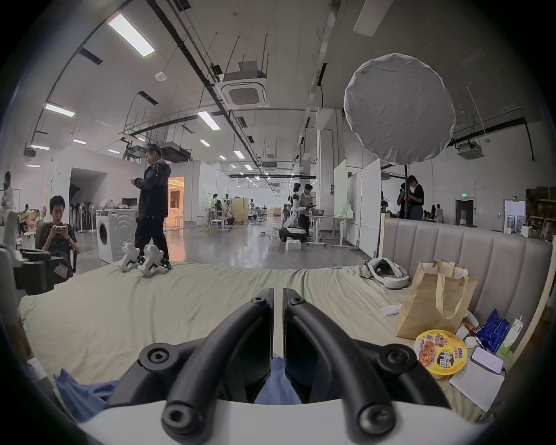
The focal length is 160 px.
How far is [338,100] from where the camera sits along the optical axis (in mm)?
4523

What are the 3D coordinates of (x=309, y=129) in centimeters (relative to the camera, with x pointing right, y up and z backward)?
(133.4, 397.2, -620.5)

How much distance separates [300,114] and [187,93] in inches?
168.55

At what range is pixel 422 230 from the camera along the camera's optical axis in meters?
0.646

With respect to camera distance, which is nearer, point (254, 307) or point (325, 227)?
point (254, 307)

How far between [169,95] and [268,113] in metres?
3.906

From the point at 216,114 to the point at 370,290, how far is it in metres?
5.333

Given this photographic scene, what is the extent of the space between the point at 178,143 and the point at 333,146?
6.543 meters

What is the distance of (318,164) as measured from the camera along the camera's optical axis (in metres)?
5.939

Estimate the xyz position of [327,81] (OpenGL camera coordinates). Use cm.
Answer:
(146.4, 419.1, -356.1)

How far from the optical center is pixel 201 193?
22.062 ft

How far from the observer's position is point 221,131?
6.165 meters

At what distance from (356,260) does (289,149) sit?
20.910 ft

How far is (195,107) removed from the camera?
4.192 meters

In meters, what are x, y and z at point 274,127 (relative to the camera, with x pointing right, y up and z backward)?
(-0.132, 4.181, -6.445)

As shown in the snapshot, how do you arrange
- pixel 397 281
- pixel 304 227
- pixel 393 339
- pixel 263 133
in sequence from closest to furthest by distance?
pixel 393 339 < pixel 397 281 < pixel 304 227 < pixel 263 133

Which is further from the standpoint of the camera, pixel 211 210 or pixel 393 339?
pixel 211 210

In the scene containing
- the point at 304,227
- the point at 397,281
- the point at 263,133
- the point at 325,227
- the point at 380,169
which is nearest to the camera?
the point at 397,281

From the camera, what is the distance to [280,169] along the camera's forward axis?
24.404 feet

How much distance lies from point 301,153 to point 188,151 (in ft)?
17.384

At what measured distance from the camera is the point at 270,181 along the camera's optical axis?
23.578ft

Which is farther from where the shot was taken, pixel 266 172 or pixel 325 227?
pixel 266 172

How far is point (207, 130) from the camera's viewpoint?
20.001 ft
